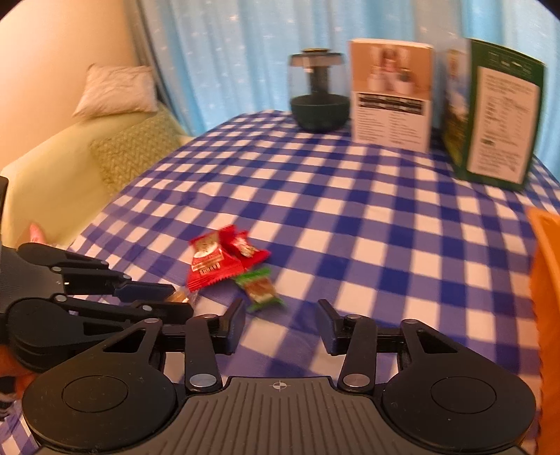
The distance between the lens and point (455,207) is 0.26 meters.
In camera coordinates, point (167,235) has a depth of 0.30 meters.
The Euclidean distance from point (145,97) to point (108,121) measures 0.22 meters.
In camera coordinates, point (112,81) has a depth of 0.94 meters.
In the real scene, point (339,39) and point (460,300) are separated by 0.71 meters, point to point.
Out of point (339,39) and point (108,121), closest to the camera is point (339,39).
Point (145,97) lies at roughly 1.03 meters from the camera.
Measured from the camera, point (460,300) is 0.18 meters away.
